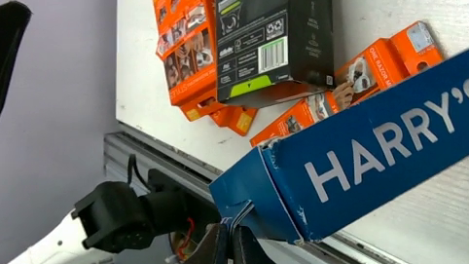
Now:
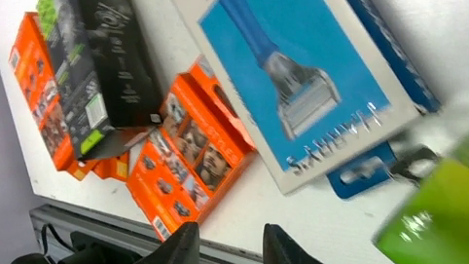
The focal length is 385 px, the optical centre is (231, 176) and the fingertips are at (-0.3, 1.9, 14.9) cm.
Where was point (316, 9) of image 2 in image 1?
out of view
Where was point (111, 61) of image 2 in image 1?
[304, 4]
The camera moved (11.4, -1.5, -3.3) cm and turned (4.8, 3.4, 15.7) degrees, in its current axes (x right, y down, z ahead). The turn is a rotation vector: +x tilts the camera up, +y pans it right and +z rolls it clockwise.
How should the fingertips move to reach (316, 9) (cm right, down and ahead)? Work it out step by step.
In image 1: out of view, so can't triangulate
Depth ≈ 22.7 cm
Right of the camera = (x - centre x) × depth / focal length = (316 - 231) × 22.7 / 385 = 5.0 cm
Down from the camera = (y - centre y) × depth / focal length = (9 - 176) × 22.7 / 385 = -9.8 cm
From the fingertips = (right, down, depth) - fingertips = (5.0, -9.8, 22.7) - (-0.3, 1.9, 14.9) = (5.3, -11.7, 7.8) cm
Between the fingers? no
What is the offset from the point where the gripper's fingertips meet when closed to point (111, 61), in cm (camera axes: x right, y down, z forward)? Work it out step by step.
In image 1: (304, 4)
Lens distortion: small
With the camera's turn undone = (304, 4) rotated by (-4.8, -3.4, -15.7) degrees = (236, 32)
Parallax in x = 236 - 111 = 125 px
Pixels from centre = 236 - 231 = 5 px
Depth = (focal length × move right - pixels from centre × move ahead) / parallax = (385 × 11.4 - 5 × (-3.3)) / 125 = (4389 - (-16.5)) / 125 = 4405.5 / 125 = 35.2 cm
Right of the camera = (x - centre x) × depth / focal length = (111 - 231) × 35.2 / 385 = -11.0 cm
Down from the camera = (y - centre y) × depth / focal length = (61 - 176) × 35.2 / 385 = -10.5 cm
From the fingertips = (right, down, depth) - fingertips = (-11.0, -10.5, 35.2) - (-0.3, 1.9, 14.9) = (-10.7, -12.4, 20.3) cm
Between the fingers? no
